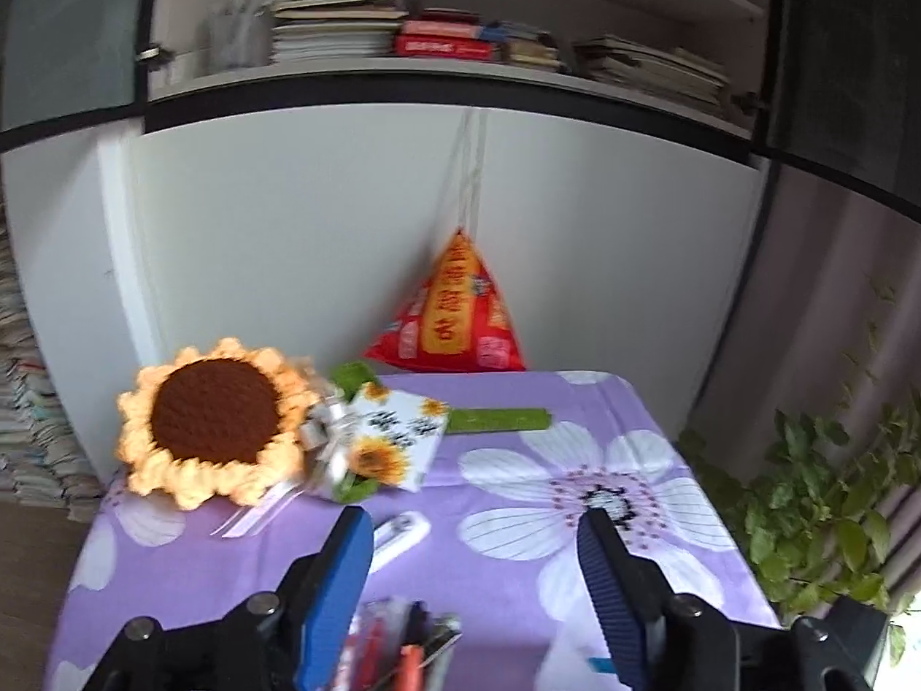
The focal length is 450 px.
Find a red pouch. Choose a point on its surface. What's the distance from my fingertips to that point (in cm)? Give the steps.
Where the fingertips would meet: at (480, 520), depth ≈ 13.1 cm
Red pouch: at (456, 323), depth ≈ 55.5 cm
Forward = object depth − fingertip depth = 55.5 − 13.1 = 42.4 cm
Right of the fingertips ≈ -3.1 cm
Down from the fingertips ≈ -13.5 cm
Straight-line distance = √(forward² + right² + down²) = √(42.4² + (-3.1)² + (-13.5)²) = 44.6 cm
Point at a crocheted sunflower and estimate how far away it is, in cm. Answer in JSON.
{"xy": [213, 422], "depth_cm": 31.9}
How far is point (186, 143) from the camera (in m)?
0.441
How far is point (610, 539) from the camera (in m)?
0.101
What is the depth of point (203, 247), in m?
0.540
